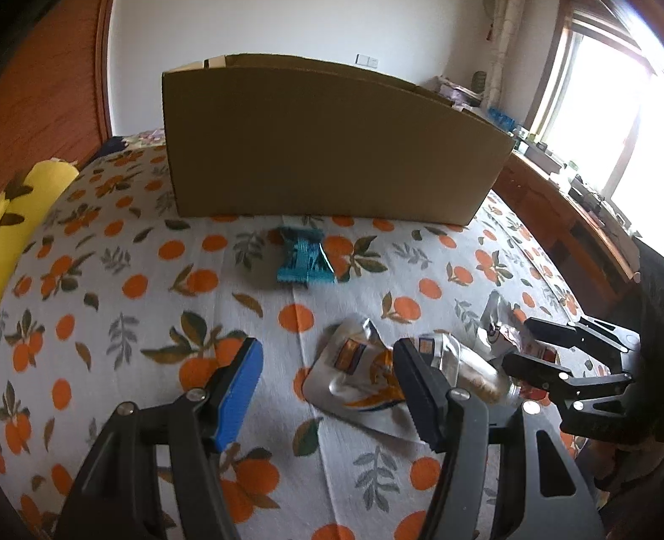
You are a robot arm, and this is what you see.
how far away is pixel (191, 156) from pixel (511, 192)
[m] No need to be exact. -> 1.55
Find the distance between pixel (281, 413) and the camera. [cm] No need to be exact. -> 11
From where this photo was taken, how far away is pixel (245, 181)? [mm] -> 178
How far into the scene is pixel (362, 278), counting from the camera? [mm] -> 184
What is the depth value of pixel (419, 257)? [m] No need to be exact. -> 0.21
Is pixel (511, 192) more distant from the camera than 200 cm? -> nope
